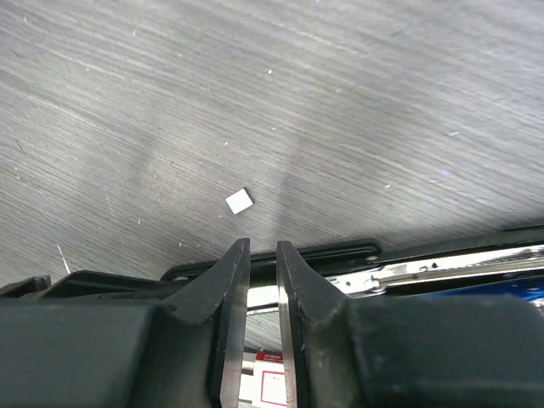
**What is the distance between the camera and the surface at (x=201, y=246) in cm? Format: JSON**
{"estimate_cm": 23.5}

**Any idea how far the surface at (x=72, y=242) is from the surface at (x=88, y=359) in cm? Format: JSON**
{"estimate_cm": 25.9}

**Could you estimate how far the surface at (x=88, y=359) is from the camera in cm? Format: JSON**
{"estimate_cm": 3.1}

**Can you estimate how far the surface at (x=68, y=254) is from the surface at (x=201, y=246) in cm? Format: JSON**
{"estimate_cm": 10.9}

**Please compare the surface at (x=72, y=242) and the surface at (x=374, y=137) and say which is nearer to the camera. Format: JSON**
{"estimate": "surface at (x=374, y=137)"}

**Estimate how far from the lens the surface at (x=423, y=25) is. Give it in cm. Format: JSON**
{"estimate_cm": 19.0}

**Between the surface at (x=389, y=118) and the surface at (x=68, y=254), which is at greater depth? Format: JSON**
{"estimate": "surface at (x=68, y=254)"}

